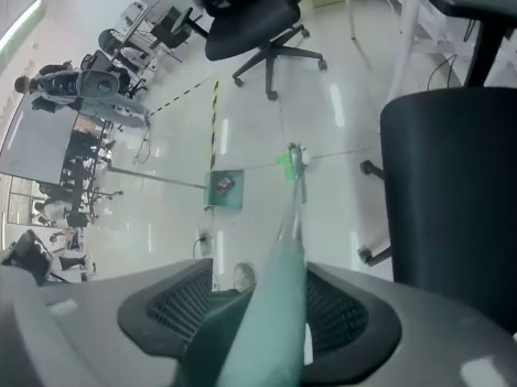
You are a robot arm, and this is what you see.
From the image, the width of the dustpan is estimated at 243 mm.
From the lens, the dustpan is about 1047 mm away.
